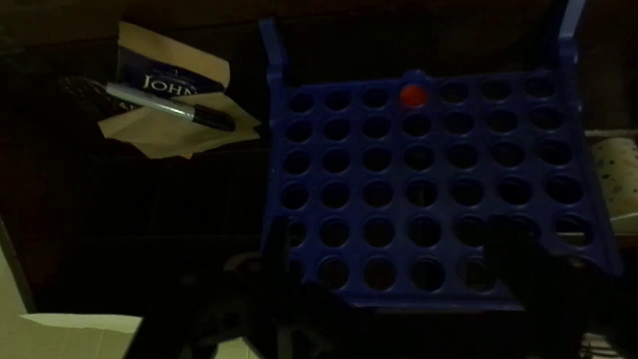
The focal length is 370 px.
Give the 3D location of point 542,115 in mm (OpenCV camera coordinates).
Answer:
(184, -55, 304)

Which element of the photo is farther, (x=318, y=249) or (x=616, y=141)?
(x=616, y=141)

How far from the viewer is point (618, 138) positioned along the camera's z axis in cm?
46.4

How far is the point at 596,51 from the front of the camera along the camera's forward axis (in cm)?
35.6

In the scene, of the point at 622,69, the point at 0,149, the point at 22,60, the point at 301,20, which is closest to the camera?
the point at 301,20

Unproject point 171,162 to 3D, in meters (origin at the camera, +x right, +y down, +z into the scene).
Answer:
(-0.243, -0.032, 0.595)

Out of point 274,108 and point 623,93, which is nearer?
point 274,108

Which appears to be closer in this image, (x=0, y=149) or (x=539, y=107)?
(x=539, y=107)

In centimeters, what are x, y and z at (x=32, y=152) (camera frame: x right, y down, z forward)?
(-39.0, -4.0, 49.5)

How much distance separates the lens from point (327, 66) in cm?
39.0

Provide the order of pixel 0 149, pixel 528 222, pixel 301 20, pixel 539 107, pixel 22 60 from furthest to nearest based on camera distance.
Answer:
pixel 0 149
pixel 22 60
pixel 301 20
pixel 539 107
pixel 528 222

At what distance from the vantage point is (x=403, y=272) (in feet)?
0.870

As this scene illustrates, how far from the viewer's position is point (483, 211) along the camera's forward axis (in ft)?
0.892

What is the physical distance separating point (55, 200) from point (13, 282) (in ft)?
0.382

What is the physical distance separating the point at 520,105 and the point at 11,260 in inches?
24.02

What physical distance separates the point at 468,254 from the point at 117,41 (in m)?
0.388

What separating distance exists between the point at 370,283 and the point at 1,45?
0.450 metres

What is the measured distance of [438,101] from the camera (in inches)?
12.53

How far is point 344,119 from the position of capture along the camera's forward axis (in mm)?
325

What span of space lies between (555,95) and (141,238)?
54.7 centimetres

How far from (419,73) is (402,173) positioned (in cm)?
10.3

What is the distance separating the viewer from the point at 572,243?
0.262 meters

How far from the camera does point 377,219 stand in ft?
0.946
